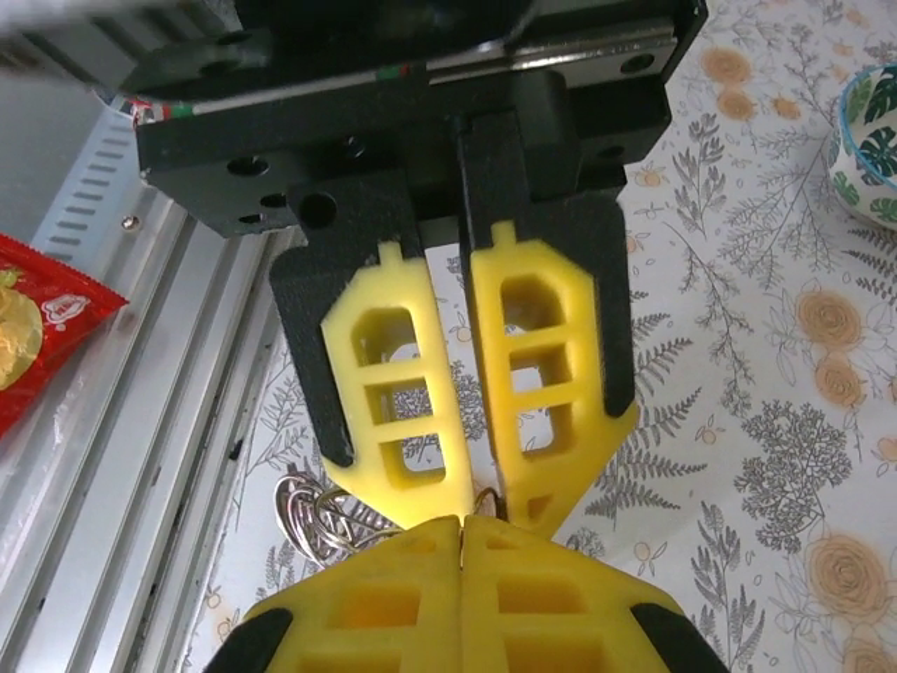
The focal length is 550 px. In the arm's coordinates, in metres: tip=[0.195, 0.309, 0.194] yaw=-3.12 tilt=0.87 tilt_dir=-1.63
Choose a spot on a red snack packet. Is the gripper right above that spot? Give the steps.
Red snack packet: at (51, 304)
Where the gripper would land: (420, 572)
Gap right in the picture ≈ -0.189 m
Gap up in the picture ≈ 0.126 m
Picture right, in the arm's axes = (cos(yaw), sin(yaw)) = (cos(-3.12), sin(-3.12)) = (-1.000, -0.022)
Picture up, in the arm's axes = (-sin(yaw), cos(yaw)) = (0.022, -1.000)
Move = gap right · picture right + gap up · picture up = -0.189 · (-1.000, -0.022) + 0.126 · (0.022, -1.000) = (0.192, -0.122) m
Goal = tip + move = (0.195, 0.309) + (0.192, -0.122) = (0.387, 0.187) m
Distance to move = √(0.192² + (-0.122)²) = 0.227 m
Lined up (within 0.02 m)? 0.227 ≥ 0.02, so no
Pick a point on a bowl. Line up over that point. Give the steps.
Bowl: at (861, 160)
Where the gripper would land: (420, 572)
Gap right in the picture ≈ 0.251 m
Gap up in the picture ≈ 0.212 m
Picture right, in the arm's axes = (cos(yaw), sin(yaw)) = (cos(-3.12), sin(-3.12)) = (-1.000, -0.022)
Picture up, in the arm's axes = (-sin(yaw), cos(yaw)) = (0.022, -1.000)
Move = gap right · picture right + gap up · picture up = 0.251 · (-1.000, -0.022) + 0.212 · (0.022, -1.000) = (-0.246, -0.218) m
Goal = tip + move = (0.195, 0.309) + (-0.246, -0.218) = (-0.051, 0.091) m
Distance to move = √((-0.246)² + (-0.218)²) = 0.329 m
Already lined up (within 0.02 m)? 0.329 ≥ 0.02, so no
